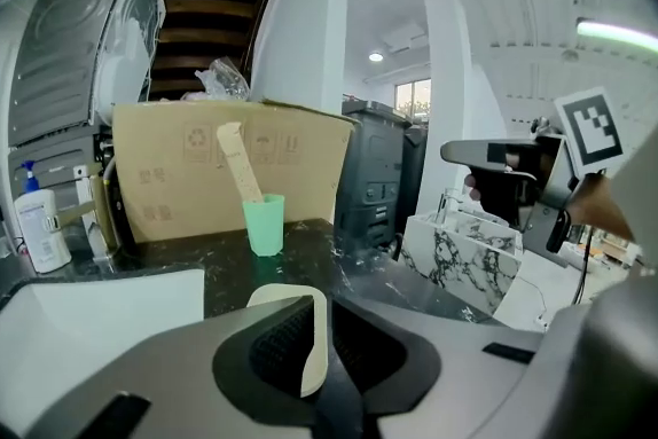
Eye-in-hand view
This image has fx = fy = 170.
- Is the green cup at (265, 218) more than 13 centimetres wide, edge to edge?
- no
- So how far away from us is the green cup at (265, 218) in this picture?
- 25.6 centimetres
